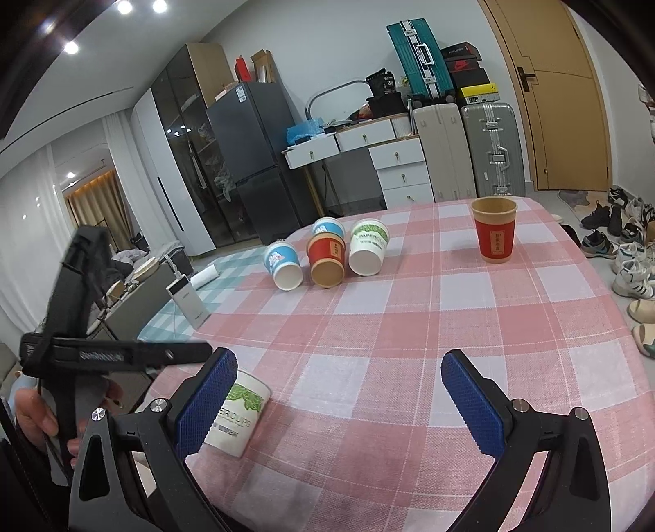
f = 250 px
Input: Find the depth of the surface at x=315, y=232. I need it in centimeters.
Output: Its depth is about 52.1 centimeters.
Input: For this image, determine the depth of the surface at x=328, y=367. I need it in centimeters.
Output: Somewhere near 28.4 centimeters.
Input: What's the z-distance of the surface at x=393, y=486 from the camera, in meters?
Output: Maybe 0.148 meters.
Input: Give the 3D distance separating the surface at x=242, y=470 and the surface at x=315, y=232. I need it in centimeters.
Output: That's roughly 44.8 centimeters.
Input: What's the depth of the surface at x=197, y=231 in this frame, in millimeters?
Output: It's roughly 2708 millimeters from the lens.
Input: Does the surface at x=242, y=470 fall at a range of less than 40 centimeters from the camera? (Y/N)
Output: Y
